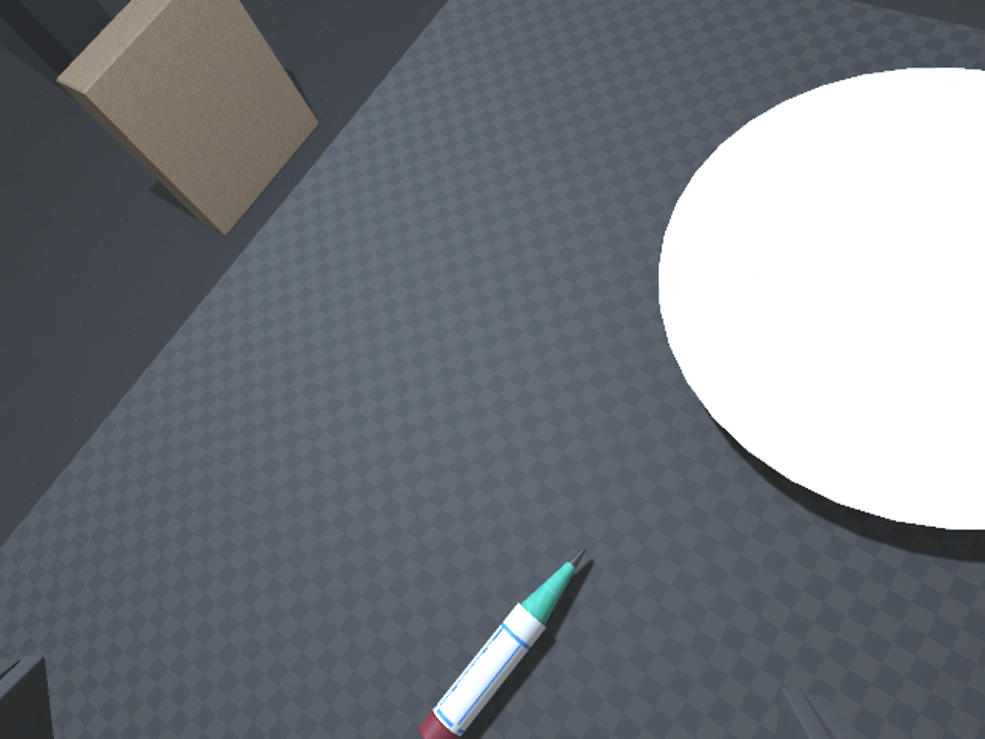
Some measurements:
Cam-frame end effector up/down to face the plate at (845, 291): Up
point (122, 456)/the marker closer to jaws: The marker
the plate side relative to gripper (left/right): Right
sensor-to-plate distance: 13.7 inches
